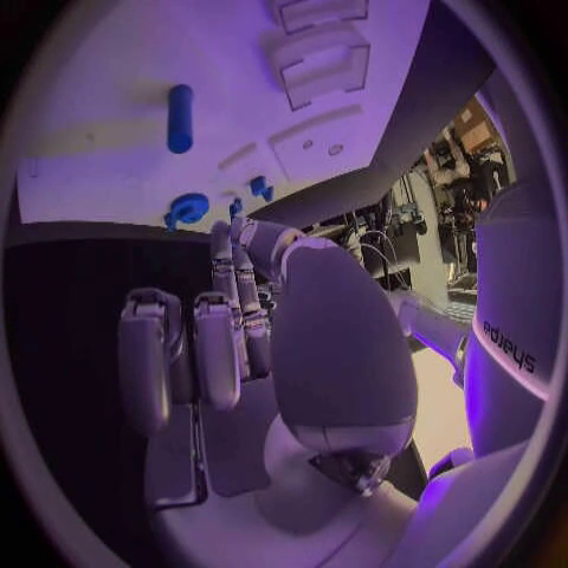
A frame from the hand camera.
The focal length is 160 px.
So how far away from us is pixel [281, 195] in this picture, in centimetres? 30.8
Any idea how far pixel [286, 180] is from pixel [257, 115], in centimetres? 13.8
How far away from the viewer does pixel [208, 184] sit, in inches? 7.7
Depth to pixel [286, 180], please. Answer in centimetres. 25.3
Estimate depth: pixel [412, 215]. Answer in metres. 1.173
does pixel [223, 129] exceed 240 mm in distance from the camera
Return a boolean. false
